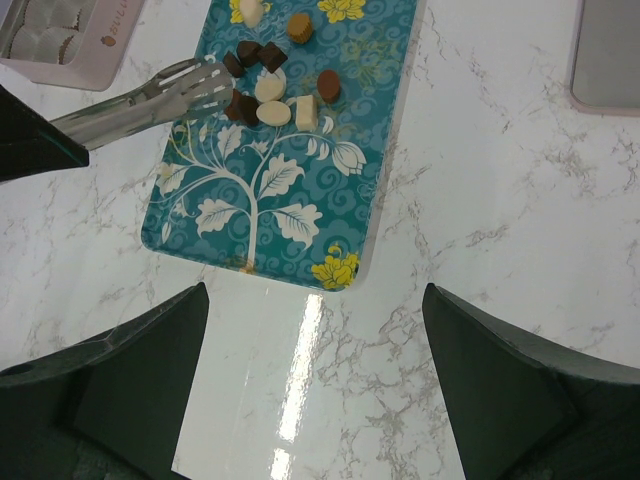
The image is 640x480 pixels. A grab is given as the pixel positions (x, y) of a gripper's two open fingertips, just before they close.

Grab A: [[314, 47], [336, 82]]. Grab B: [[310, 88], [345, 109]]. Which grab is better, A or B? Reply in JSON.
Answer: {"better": "B", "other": "finger_hits_object"}

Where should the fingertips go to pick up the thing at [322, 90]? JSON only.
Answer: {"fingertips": [[312, 85], [350, 103]]}

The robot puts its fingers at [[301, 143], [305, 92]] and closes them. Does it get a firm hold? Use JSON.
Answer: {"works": true}

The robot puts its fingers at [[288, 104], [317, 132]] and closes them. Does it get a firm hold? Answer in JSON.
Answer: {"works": false, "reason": "blocked"}

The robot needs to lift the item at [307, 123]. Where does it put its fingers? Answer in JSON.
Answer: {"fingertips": [[300, 86], [311, 150]]}

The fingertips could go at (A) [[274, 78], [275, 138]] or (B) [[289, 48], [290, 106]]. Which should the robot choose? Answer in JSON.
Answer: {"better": "A", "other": "finger_hits_object"}

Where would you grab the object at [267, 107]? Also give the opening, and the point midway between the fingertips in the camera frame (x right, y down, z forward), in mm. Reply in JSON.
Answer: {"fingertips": [[272, 75], [282, 141]], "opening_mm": 87, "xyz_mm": [-47, -153, 446]}

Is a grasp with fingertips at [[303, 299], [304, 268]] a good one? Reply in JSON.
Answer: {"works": true}

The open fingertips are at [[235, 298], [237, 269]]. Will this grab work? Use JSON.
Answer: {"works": false, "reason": "off_balance"}

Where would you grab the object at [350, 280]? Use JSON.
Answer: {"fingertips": [[294, 268], [297, 299]]}

